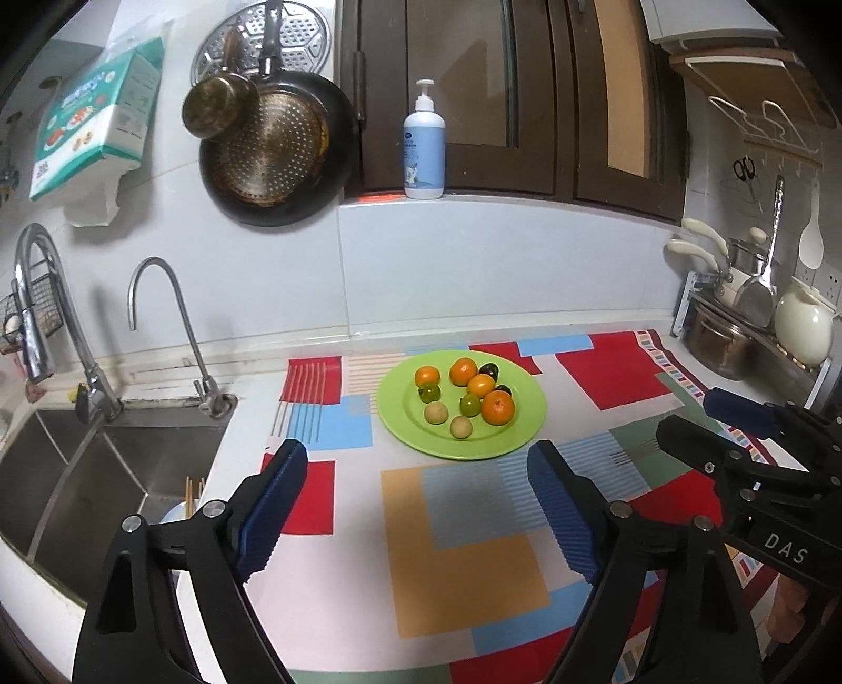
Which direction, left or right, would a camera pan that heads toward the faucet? left
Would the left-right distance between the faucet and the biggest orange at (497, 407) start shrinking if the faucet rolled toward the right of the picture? yes
